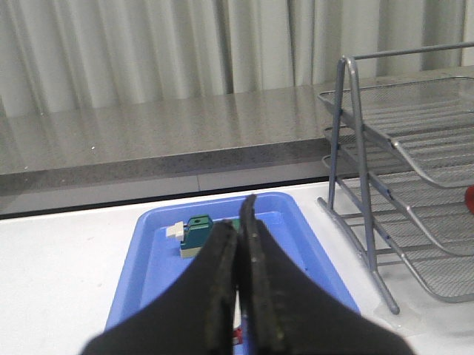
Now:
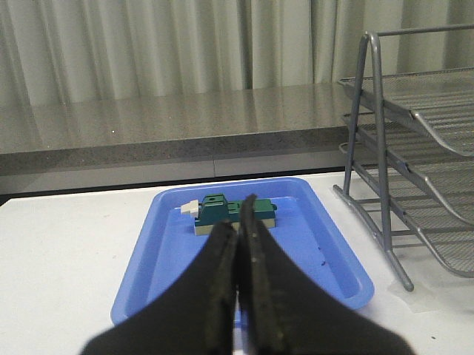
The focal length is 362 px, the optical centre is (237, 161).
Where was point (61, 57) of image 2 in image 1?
[36, 65]
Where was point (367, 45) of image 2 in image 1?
[345, 68]
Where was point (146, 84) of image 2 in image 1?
[125, 90]
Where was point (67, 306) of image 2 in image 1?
[54, 344]
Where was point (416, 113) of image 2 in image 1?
[395, 142]
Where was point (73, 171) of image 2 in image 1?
[53, 191]
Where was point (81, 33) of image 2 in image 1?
[55, 40]
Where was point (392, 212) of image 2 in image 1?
[375, 231]
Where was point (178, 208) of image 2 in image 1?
[164, 229]
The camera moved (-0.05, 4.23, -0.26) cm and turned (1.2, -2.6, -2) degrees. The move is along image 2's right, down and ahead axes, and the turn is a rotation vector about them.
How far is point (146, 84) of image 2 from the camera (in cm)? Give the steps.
Match in image 1: (125, 90)
Lens distortion: small
Without the rotation = (125, 90) rotated by (-1.2, 2.6, 2) degrees = (146, 95)
Parallax in y = 95 - 84 = 11 px
Pixels from centre = 95 - 161 = -66 px
Depth = (focal length * move down - pixels from centre * move ahead) / parallax = (362 * 4.23 - (-66) * (-0.26)) / 11 = (1531.26 - 17.16) / 11 = 1514.1 / 11 = 137.6 cm
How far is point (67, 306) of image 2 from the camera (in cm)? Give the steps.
Match in image 1: (54, 344)
Lens distortion: small
Without the rotation = (54, 344) rotated by (-1.2, 2.6, 2) degrees = (66, 343)
Parallax in y = 343 - 306 = 37 px
Pixels from centre = 343 - 161 = 182 px
Depth = (focal length * move down - pixels from centre * move ahead) / parallax = (362 * 4.23 - 182 * (-0.26)) / 37 = (1531.26 - (-47.32)) / 37 = 1578.58 / 37 = 42.7 cm
